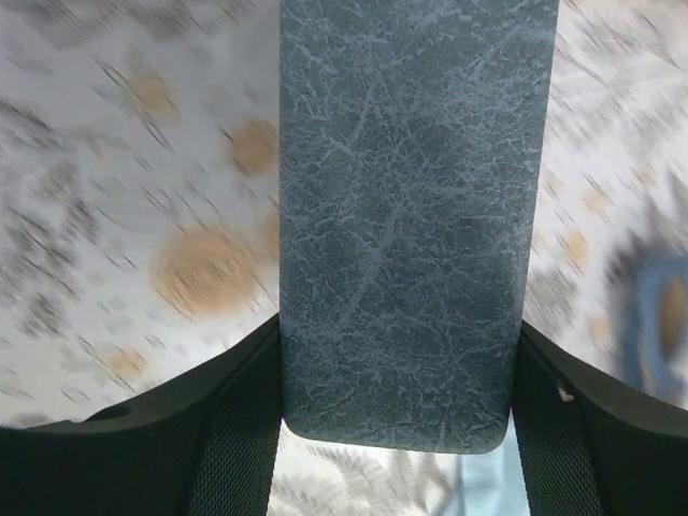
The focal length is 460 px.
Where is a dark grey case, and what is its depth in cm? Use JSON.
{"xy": [406, 215], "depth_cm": 10.8}
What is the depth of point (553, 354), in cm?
10.7
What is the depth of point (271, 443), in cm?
11.7
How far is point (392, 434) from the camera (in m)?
0.123
